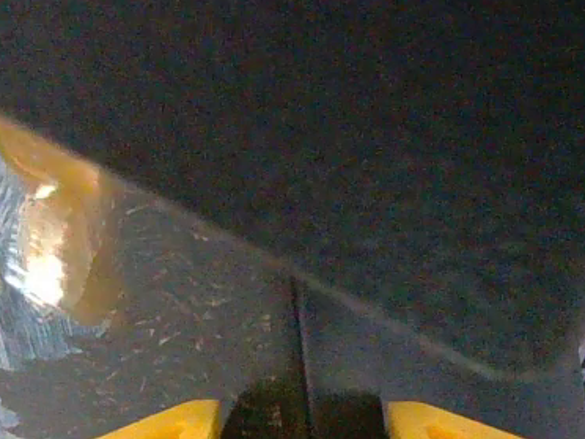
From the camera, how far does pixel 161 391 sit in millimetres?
110

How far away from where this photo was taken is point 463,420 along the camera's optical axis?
82 millimetres

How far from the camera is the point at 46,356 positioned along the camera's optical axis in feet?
0.480

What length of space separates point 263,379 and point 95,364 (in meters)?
0.053

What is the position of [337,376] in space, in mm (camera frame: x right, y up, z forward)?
(7, -23, 90)

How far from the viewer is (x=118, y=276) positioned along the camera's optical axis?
0.120 meters

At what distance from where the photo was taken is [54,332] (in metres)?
0.142

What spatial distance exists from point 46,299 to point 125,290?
0.037 metres

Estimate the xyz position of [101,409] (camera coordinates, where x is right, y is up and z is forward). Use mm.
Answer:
(-39, -39, 127)

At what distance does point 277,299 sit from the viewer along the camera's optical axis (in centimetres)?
8.9

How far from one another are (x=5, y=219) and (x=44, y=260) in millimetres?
25

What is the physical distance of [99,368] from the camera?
0.416 ft

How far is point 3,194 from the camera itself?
16.0 centimetres

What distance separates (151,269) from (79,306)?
0.100ft

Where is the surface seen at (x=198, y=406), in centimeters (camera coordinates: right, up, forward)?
(-1.3, -2.6, 8.7)

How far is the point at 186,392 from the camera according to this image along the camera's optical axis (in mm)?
104

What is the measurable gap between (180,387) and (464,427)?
4.8 cm
